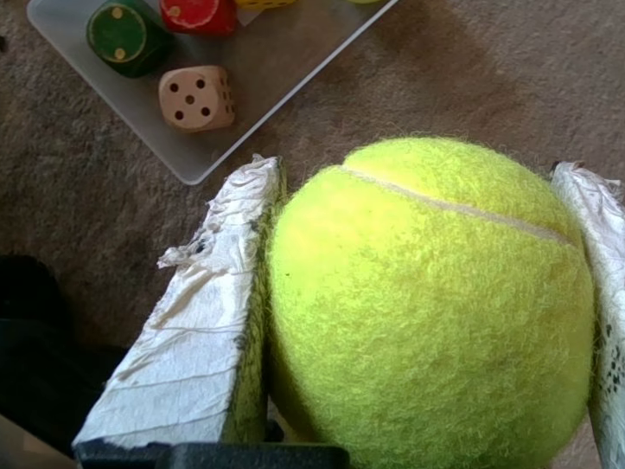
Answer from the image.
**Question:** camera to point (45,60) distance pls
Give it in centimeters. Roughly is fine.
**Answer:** 51

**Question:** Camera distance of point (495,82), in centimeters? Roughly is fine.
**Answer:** 47

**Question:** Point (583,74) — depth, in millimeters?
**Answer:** 456

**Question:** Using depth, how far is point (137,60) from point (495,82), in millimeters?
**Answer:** 297

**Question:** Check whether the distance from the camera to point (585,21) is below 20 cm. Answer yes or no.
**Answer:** No.

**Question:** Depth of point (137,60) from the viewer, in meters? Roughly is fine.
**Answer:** 0.45

